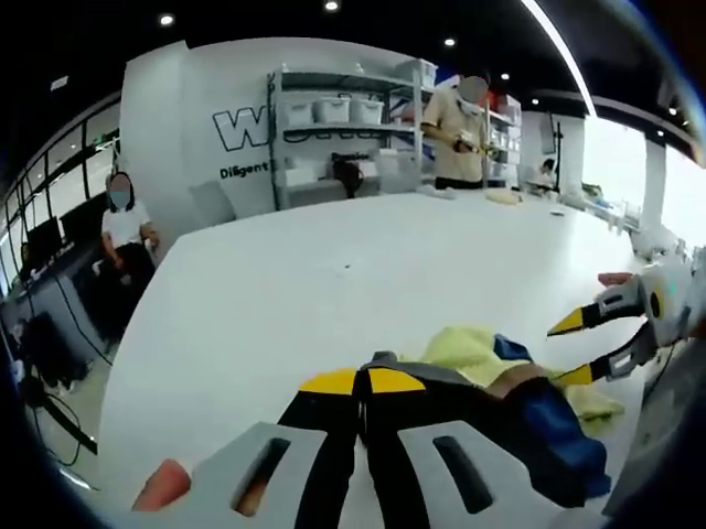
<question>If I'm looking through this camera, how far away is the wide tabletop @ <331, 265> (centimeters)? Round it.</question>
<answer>It's roughly 48 centimeters from the lens.</answer>
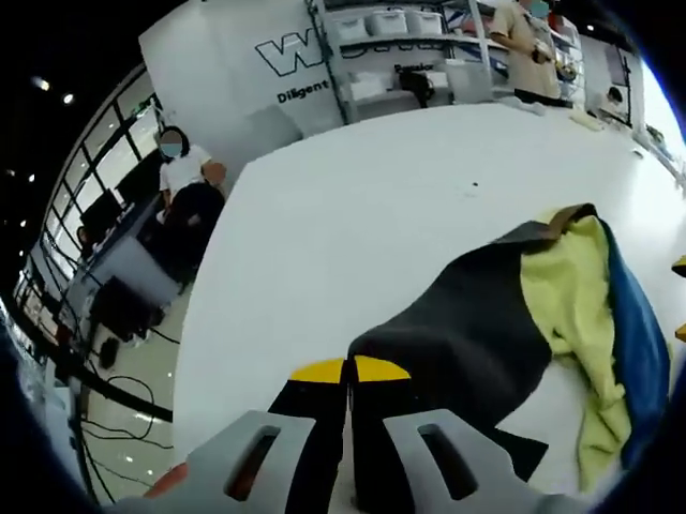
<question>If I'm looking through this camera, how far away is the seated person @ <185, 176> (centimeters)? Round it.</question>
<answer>It's roughly 134 centimeters from the lens.</answer>
